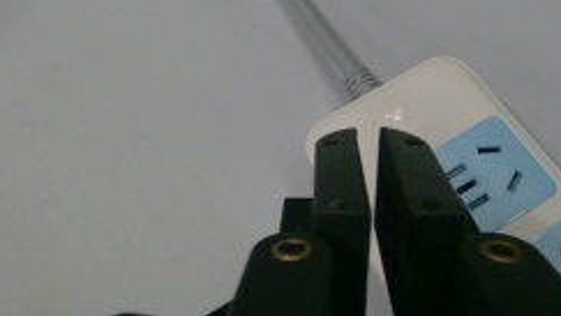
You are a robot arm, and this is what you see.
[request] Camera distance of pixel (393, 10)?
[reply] About 9.2 inches from the camera.
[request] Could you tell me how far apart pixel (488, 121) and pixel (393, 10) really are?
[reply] It comes to 3.4 inches.
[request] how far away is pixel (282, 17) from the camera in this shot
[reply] Roughly 9.6 inches from the viewpoint.
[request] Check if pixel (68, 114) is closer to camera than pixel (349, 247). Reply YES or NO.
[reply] NO.
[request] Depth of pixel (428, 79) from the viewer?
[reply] About 7.3 inches from the camera.
